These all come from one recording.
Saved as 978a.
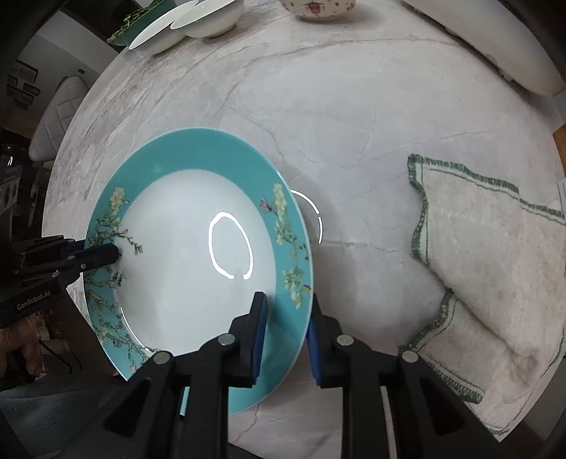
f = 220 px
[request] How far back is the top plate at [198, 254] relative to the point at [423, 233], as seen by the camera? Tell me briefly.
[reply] 1.5 inches more distance.
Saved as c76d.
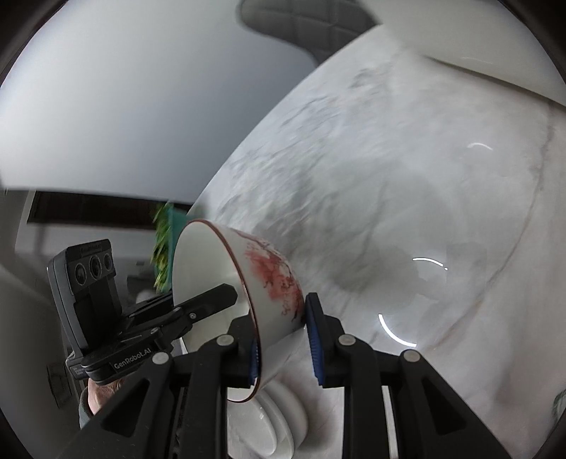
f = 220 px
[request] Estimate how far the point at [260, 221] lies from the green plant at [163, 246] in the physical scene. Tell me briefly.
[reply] 11.5 inches or so.
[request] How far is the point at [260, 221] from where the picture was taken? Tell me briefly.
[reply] 13.0 inches from the camera.
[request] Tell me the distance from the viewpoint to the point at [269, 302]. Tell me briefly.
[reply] Somewhere near 3.8 inches.
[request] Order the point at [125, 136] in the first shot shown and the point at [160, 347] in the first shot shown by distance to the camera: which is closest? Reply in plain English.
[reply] Looks like the point at [160, 347] in the first shot shown.
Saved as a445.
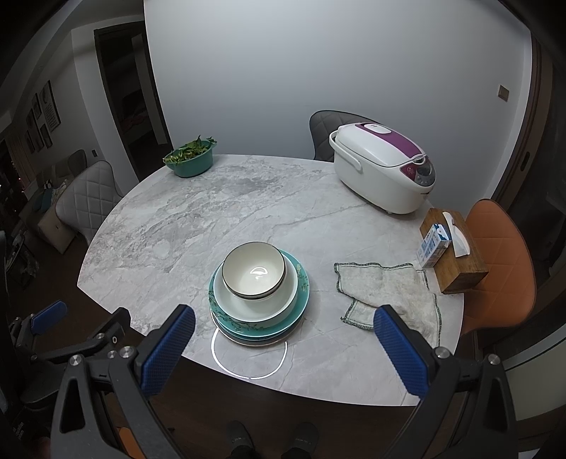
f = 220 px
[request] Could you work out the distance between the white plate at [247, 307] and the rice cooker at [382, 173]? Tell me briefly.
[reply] approx 17.6 inches
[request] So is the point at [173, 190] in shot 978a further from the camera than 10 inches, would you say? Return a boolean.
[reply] false
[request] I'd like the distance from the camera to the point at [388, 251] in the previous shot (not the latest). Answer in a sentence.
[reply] The point at [388, 251] in the previous shot (not the latest) sits about 7.3 inches away.
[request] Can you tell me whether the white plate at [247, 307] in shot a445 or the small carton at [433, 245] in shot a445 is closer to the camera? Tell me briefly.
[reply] The white plate.
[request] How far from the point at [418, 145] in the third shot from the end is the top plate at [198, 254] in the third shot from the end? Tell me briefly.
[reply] It comes to 7.7 inches.
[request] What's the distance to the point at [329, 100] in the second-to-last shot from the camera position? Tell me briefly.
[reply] 9.6 inches.
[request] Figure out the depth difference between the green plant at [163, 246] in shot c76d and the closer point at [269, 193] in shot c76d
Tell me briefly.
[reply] 5.7 inches farther.
